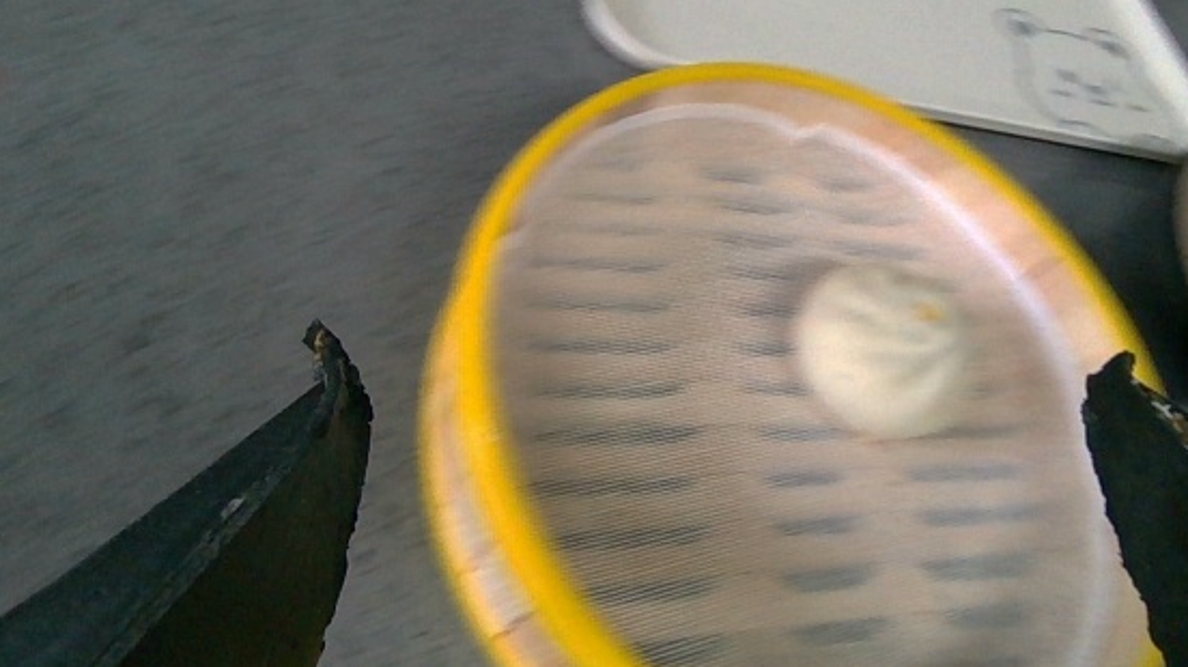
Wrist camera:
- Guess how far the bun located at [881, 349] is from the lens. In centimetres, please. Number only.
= 25.7
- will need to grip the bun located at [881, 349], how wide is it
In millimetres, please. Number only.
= 53
